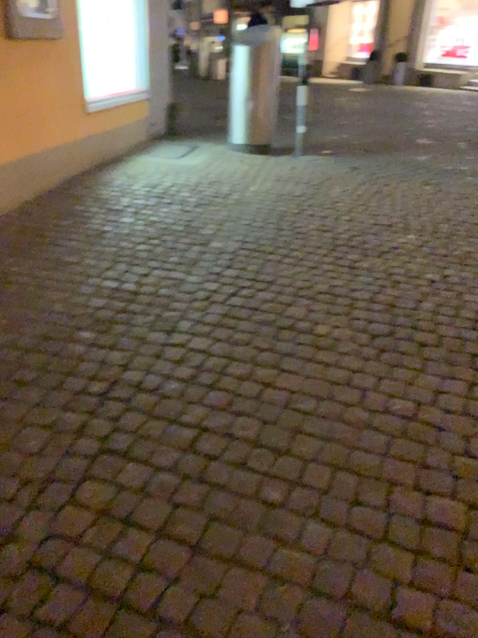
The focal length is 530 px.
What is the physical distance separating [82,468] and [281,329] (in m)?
1.13

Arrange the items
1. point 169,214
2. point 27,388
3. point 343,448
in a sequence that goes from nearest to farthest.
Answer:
1. point 343,448
2. point 27,388
3. point 169,214

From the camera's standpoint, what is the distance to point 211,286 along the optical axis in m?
2.88

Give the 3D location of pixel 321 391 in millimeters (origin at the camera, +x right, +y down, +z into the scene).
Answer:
(320, 305, 2057)

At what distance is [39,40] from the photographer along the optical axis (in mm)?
3900

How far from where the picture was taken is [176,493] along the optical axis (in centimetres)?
160

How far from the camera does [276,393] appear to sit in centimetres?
204

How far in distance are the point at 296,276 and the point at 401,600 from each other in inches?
76.6

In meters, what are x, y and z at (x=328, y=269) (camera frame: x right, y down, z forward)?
(0.53, -0.25, 3.13)

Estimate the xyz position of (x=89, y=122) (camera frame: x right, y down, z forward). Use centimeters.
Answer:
(-136, -173, 489)

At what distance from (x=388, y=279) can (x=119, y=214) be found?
1963mm

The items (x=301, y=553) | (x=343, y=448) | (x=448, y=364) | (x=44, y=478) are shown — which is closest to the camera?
(x=301, y=553)

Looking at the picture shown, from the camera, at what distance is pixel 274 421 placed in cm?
190

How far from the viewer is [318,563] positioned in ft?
4.55

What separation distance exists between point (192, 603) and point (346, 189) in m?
4.03

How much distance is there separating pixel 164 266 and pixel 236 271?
1.38 feet

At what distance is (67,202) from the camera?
13.1ft

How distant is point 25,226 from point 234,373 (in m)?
2.09

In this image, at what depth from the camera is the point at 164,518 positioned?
1.51 m

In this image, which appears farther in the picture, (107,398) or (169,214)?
(169,214)

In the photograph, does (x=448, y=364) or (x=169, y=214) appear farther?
(x=169, y=214)

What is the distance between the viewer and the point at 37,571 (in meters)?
1.37

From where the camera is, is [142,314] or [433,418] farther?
[142,314]
